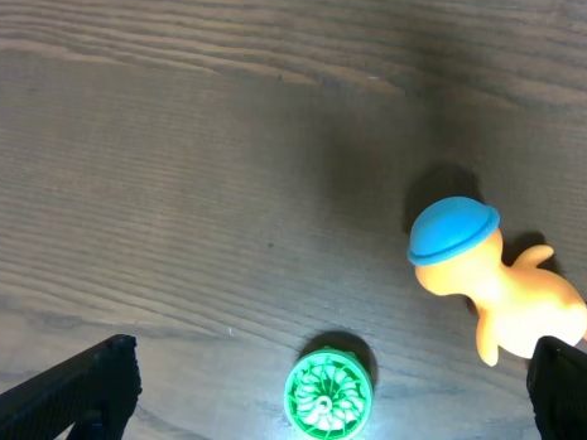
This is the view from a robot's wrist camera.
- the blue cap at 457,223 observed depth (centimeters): 21.3
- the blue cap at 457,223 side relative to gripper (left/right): right
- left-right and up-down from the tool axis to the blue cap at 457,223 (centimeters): right by 6.8 / down by 2.6
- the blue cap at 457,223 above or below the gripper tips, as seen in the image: above
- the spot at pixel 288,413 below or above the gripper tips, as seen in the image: below
